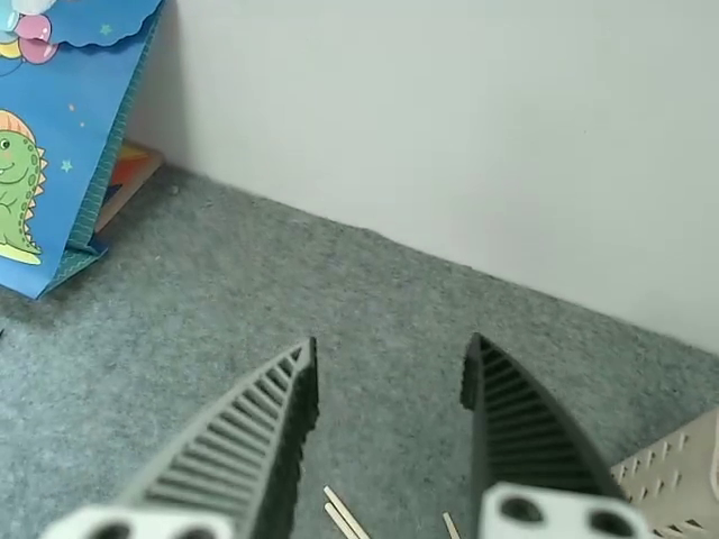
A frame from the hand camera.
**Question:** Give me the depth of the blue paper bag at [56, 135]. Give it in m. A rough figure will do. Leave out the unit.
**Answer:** 0.40

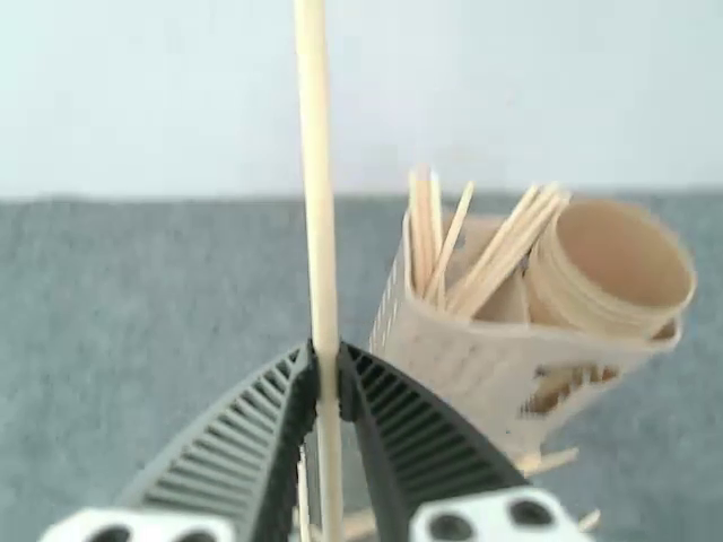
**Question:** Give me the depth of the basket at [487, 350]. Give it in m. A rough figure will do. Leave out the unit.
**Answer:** 0.27

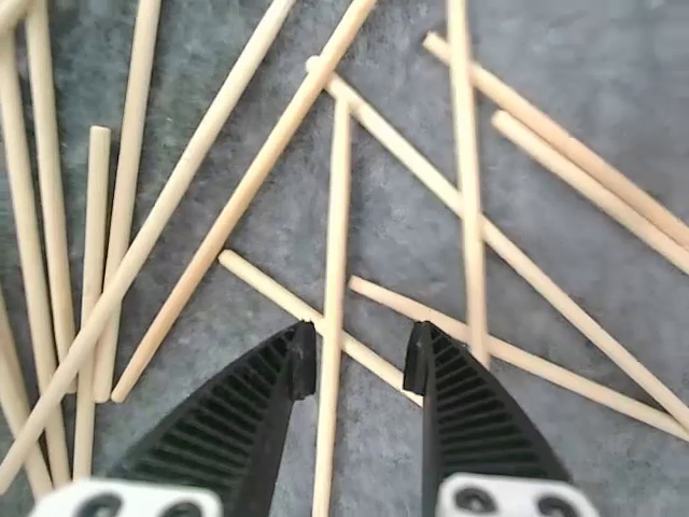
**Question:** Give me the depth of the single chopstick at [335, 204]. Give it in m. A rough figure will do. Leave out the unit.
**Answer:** 0.15

